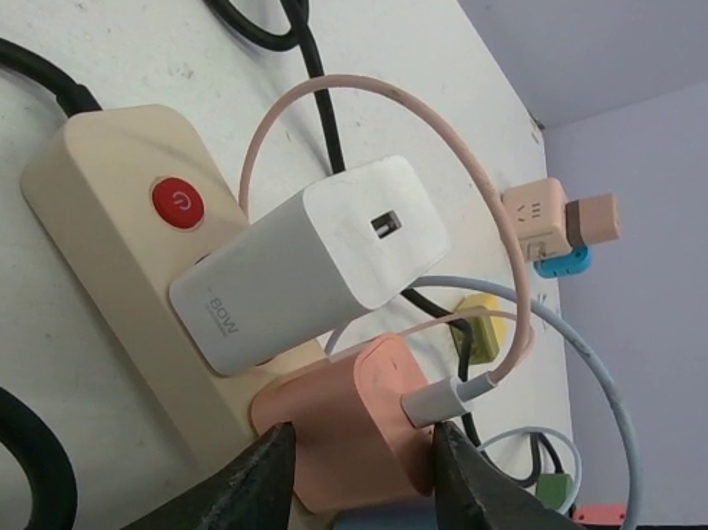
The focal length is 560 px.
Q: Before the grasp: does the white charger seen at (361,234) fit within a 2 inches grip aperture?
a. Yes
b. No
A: a.
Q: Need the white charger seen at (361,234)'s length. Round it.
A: 3 inches
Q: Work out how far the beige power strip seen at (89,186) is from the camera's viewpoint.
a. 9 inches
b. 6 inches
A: b.
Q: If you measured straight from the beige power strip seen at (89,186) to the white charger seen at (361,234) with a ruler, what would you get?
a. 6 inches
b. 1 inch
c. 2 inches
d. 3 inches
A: d.
